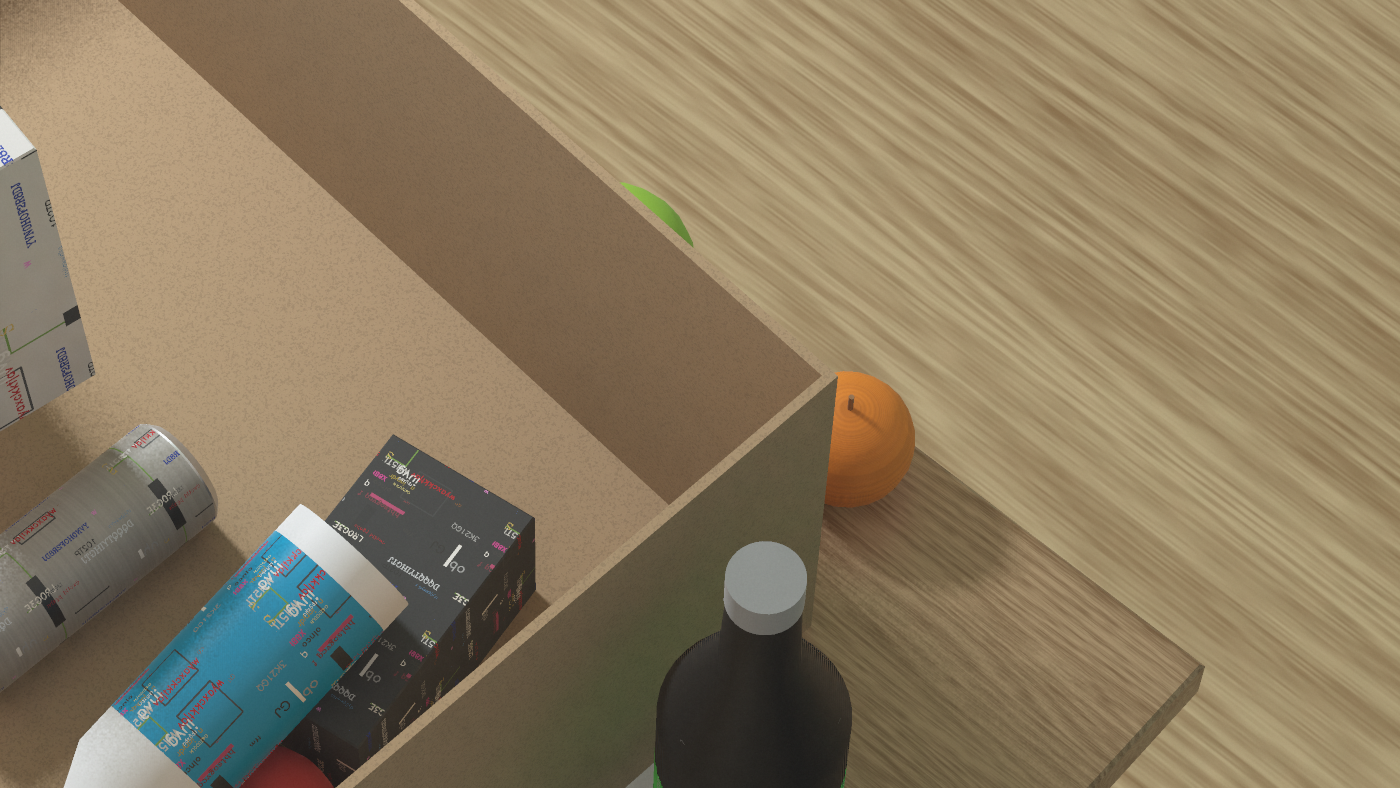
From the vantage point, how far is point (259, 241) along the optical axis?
2.028 meters

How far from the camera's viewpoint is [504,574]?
1887mm

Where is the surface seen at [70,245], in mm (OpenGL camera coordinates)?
(-288, 68, -2024)

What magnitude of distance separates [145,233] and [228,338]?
69 mm

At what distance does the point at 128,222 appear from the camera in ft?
6.664

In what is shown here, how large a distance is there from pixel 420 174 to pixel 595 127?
1237mm

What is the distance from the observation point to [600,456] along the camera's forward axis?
197.7 centimetres

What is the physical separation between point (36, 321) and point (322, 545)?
156mm

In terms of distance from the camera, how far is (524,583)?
192.1cm

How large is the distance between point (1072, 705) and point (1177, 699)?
0.048 meters

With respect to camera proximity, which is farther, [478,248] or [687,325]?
[478,248]

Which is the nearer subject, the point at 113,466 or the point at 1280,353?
the point at 113,466

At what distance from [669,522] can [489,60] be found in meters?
1.514

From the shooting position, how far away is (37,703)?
1909 mm

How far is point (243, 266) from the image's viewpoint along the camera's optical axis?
202.1cm

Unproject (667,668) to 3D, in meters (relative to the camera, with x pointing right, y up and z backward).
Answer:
(-0.013, -0.114, -1.835)

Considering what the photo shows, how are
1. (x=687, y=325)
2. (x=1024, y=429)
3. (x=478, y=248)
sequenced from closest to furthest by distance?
(x=687, y=325), (x=478, y=248), (x=1024, y=429)

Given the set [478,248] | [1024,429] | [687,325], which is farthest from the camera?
[1024,429]

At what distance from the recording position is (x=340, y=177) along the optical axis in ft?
6.617

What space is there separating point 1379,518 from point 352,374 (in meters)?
1.213

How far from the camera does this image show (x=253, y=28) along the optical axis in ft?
6.499

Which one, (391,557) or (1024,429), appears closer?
(391,557)

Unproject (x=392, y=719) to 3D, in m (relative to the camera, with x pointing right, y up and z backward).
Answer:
(-0.129, -0.136, -1.849)
